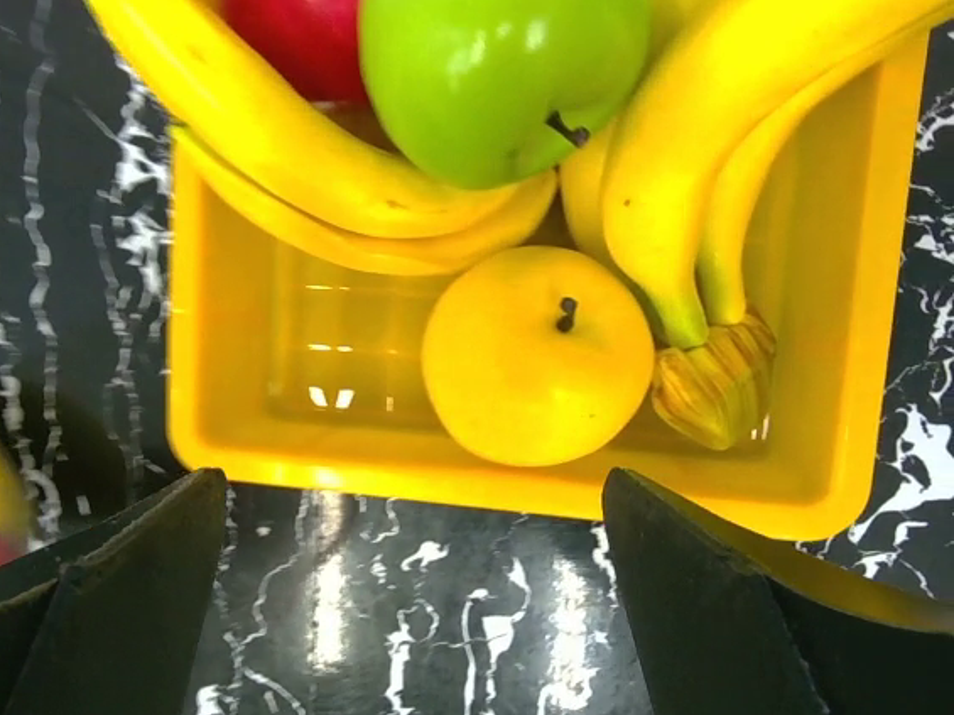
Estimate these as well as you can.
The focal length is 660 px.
the banana at column 198, row 66 ↔ the yellow fruit at column 532, row 382 distance (metres): 0.134
the yellow fruit at column 532, row 382 span across (metres): 0.080
